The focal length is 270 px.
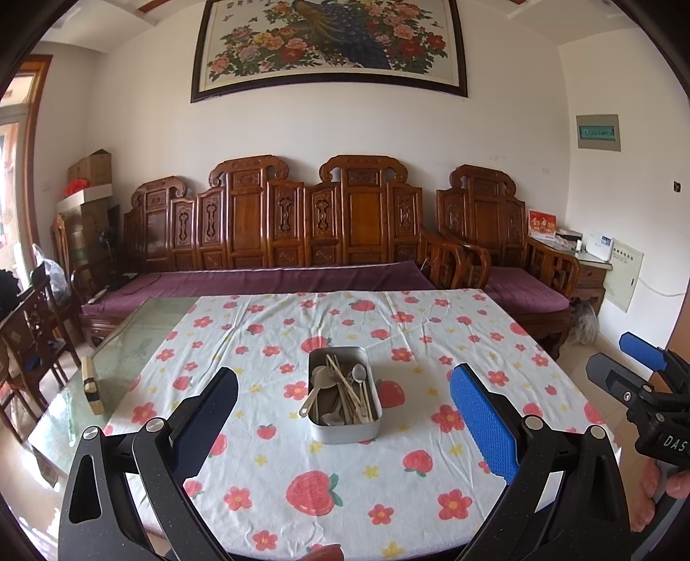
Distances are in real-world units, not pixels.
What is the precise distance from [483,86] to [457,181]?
79.8 cm

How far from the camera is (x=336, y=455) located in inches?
14.78

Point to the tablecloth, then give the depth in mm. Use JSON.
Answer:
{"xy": [431, 466], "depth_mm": 345}

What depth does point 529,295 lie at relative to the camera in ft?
3.583

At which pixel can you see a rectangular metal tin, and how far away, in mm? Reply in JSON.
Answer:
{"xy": [344, 395], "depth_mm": 487}

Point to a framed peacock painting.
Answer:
[332, 43]

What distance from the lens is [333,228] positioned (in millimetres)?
1508

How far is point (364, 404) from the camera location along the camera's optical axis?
46.8 centimetres

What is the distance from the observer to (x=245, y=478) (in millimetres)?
321

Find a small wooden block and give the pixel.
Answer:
[92,384]

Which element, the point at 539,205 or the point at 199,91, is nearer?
the point at 199,91

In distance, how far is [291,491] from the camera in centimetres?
31.1

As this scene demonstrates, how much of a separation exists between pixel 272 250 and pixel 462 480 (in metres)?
1.460

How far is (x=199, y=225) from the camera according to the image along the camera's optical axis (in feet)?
4.832

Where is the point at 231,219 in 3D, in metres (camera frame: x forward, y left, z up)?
(1.476, 0.688, 0.457)

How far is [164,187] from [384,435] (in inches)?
74.28

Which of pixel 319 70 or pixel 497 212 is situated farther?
pixel 497 212

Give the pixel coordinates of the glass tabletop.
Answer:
(125,350)

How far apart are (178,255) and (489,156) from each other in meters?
2.180

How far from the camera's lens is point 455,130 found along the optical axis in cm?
136.4

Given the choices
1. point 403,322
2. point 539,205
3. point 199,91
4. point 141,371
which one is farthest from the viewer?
point 539,205

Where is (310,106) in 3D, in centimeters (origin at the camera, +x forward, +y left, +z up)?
(130.5, 20.3, 112.7)

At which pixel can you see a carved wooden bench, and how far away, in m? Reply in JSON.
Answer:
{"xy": [280, 242], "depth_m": 1.509}
